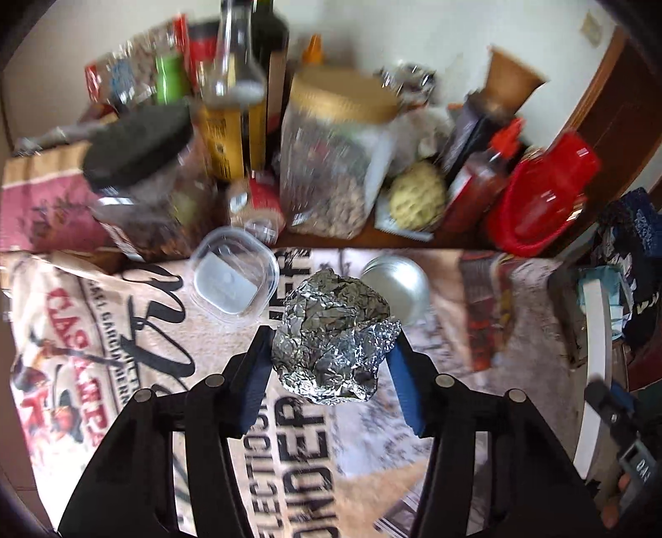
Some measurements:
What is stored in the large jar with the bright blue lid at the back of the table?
The large jar's lid is gold, not blue
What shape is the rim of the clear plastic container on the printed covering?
Round
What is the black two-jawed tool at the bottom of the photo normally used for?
Gripping
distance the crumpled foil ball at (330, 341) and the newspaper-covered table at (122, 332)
217 millimeters
